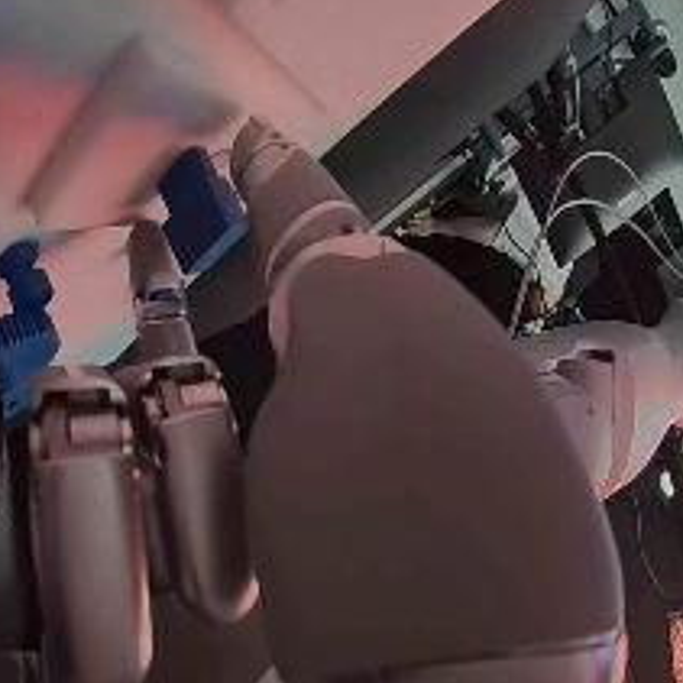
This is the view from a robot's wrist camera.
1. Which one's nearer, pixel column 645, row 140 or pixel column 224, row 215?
pixel column 224, row 215
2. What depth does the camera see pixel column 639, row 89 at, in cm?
116.9 cm
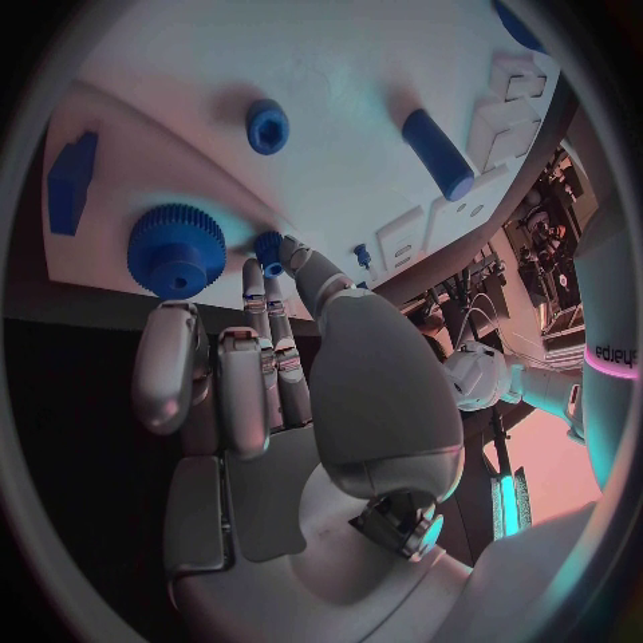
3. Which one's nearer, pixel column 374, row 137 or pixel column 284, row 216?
pixel column 374, row 137
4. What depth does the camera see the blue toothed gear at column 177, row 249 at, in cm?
7.6 cm
